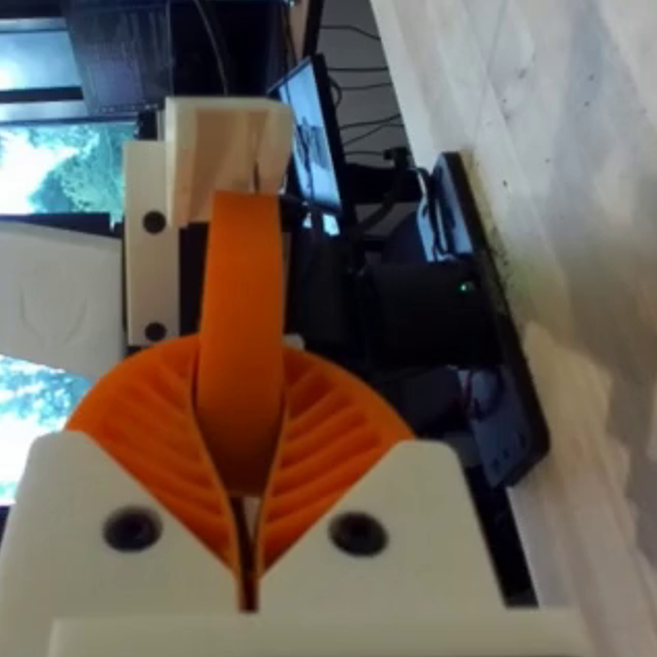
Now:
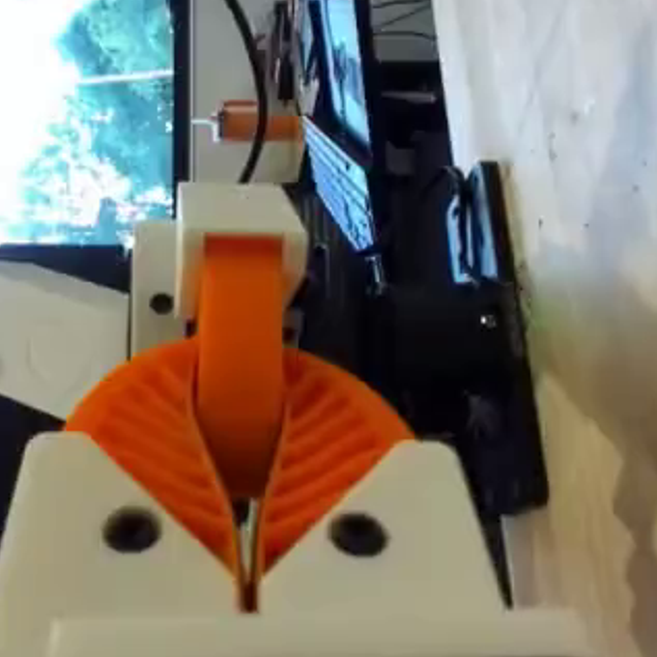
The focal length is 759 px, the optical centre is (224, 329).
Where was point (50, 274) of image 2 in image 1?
[42, 228]
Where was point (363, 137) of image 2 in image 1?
[333, 200]
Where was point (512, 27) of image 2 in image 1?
[457, 26]
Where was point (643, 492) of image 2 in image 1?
[640, 387]
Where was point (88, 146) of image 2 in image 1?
hidden
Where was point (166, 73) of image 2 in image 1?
hidden
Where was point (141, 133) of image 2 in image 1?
hidden
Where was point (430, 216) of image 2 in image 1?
[402, 235]
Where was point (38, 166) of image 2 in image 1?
hidden
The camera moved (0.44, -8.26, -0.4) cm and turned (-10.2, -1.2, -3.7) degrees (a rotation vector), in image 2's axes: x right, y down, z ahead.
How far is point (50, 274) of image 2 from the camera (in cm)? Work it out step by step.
Match in image 1: (42, 228)
Lens distortion: small
Corrected for the turn = (42, 228) rotated by (10.2, 1.2, 3.7) degrees = (63, 75)
Disparity in y = 75 - 274 = -199 px
Pixels from centre = 75 - 329 = -254 px
Depth = (focal length * move down - pixels from centre * move ahead) / disparity = (759 * (-8.26) - (-254) * (-0.4)) / (-199) = (-6269.34 - 101.6) / (-199) = -6370.94 / (-199) = 32.0 cm
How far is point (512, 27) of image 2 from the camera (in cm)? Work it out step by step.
Match in image 1: (457, 26)
Lens distortion: small
Corrected for the turn = (457, 26) rotated by (10.2, 1.2, 3.7) degrees = (523, -129)
Disparity in y = -129 - 27 = -156 px
Pixels from centre = -129 - 329 = -458 px
Depth = (focal length * move down - pixels from centre * move ahead) / disparity = (759 * (-8.26) - (-458) * (-0.4)) / (-156) = (-6269.34 - 183.2) / (-156) = -6452.54 / (-156) = 41.4 cm
